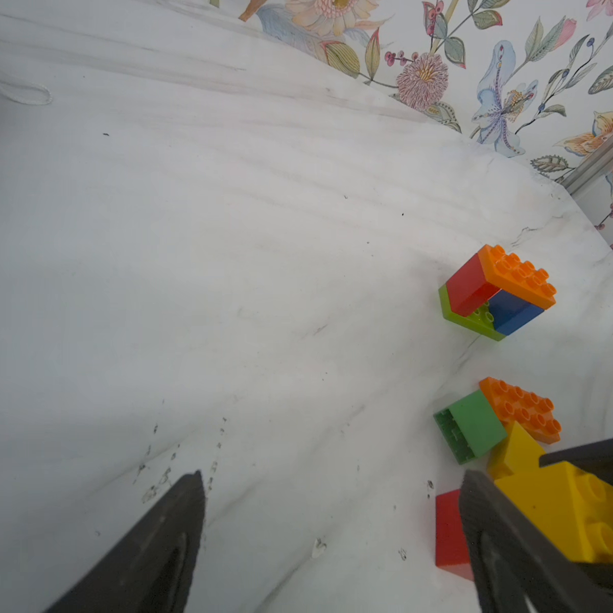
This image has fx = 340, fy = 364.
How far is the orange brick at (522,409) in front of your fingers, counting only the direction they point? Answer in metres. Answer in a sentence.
The forward offset of the orange brick at (522,409) from the gripper's fingertips along the gripper's pointing direction is 0.122 m.
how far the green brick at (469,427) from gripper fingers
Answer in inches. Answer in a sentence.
The gap between the jaw tips and the green brick at (469,427) is about 5.7 in.
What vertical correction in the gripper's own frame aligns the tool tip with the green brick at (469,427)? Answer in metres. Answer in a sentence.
In gripper coordinates, the vertical correction needed to align with the green brick at (469,427) is 0.073 m down.
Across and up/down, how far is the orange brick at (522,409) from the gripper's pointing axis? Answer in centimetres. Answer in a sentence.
In the gripper frame, pointing the fingers straight at the orange brick at (522,409) calls for a shift of 13.4 cm to the right and 8.7 cm down.
